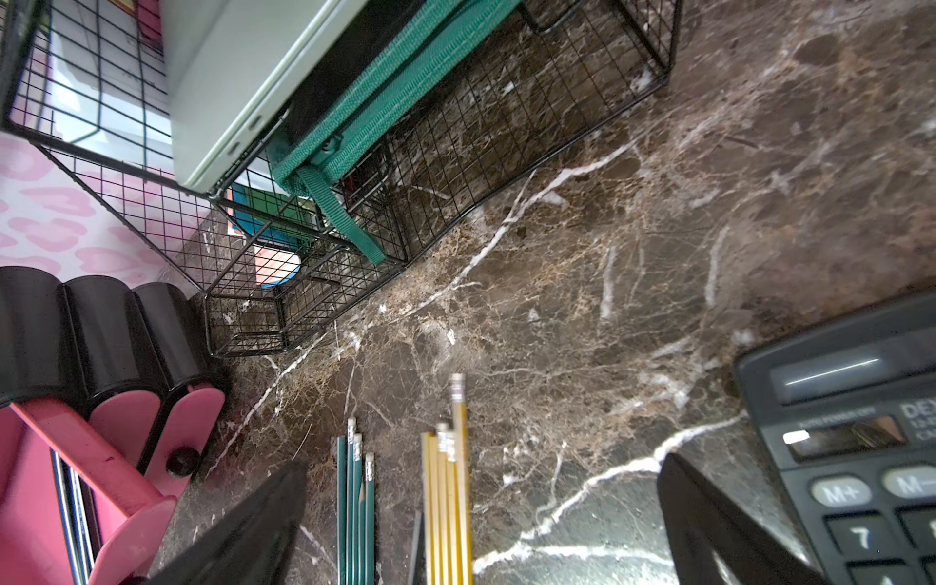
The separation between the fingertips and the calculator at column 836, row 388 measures 14.7 centimetres.
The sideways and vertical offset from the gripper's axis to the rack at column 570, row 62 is 6.9 centimetres to the right and 12.1 centimetres up.
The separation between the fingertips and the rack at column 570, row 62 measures 25.5 centimetres.
